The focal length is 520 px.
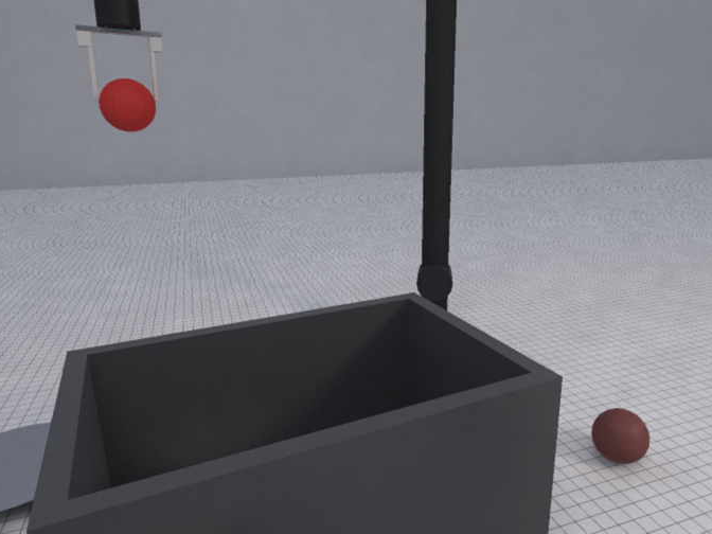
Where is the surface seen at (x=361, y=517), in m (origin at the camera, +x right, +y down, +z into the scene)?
(0.004, 0.144, 0.298)

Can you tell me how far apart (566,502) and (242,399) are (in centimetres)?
30.5

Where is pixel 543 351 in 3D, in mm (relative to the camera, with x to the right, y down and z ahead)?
(281, 127, 765)

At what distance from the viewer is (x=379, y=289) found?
107.0 cm

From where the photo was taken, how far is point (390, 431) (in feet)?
0.956

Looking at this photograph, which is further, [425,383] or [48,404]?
[48,404]

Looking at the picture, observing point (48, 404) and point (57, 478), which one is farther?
point (48, 404)

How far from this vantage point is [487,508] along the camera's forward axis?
0.339 m

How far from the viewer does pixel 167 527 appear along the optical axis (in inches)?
9.91

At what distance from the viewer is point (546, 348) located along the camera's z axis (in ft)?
2.544

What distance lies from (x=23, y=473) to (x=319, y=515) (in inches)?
15.69

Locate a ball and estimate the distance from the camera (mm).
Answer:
(620, 435), 487 mm

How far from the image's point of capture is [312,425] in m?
0.489

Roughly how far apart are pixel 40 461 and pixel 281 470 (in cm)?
40.8

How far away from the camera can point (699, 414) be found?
58.7 cm

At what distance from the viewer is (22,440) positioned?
0.573 m

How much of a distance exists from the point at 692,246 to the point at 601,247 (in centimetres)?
24.7

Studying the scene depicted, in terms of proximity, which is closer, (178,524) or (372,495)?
(178,524)
